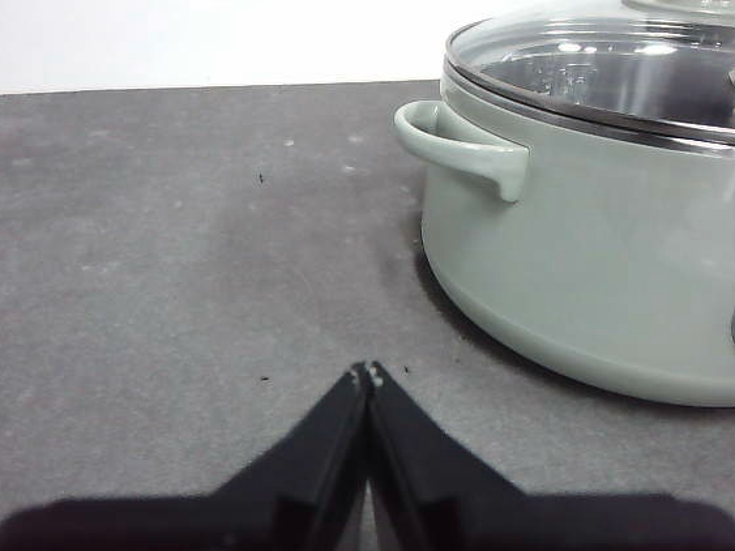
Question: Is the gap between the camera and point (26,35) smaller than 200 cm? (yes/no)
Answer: yes

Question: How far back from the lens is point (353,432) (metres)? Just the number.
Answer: 0.104

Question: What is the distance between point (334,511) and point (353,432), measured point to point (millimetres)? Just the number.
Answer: 17

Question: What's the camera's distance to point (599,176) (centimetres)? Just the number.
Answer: 22.5

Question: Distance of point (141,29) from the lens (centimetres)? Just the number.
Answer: 69.4

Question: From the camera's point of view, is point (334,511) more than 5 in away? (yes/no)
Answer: no

